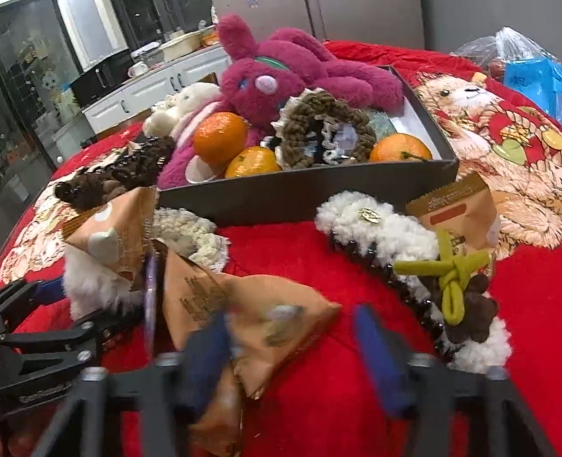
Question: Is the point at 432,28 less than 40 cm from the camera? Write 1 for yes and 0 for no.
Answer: 0

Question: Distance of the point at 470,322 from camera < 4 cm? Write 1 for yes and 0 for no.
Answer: 0

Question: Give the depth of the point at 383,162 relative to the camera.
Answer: 13.1 cm

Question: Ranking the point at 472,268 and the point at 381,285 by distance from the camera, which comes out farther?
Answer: the point at 381,285

